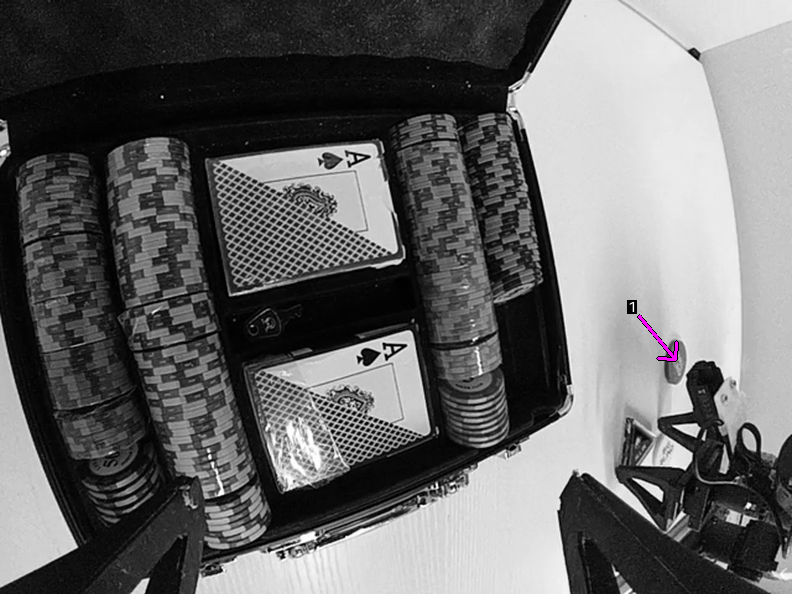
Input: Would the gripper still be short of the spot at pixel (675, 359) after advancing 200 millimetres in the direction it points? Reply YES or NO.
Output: YES.
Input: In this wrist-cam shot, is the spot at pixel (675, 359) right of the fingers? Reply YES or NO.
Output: YES.
